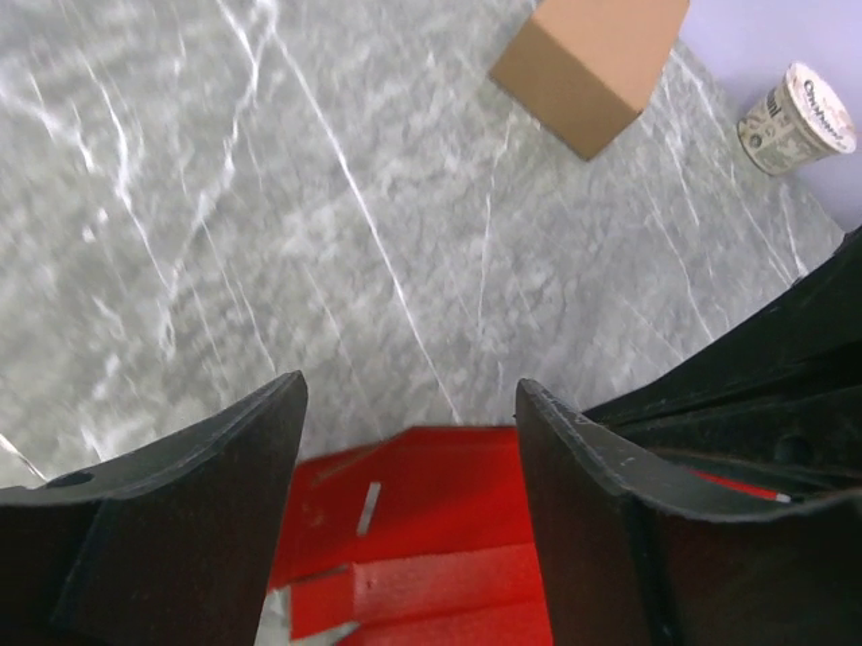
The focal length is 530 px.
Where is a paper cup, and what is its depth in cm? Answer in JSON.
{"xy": [800, 124], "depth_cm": 43.8}
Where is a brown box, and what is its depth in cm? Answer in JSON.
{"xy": [585, 61], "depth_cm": 32.2}
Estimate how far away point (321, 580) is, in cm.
20.7
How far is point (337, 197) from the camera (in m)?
0.272
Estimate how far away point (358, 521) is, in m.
0.205
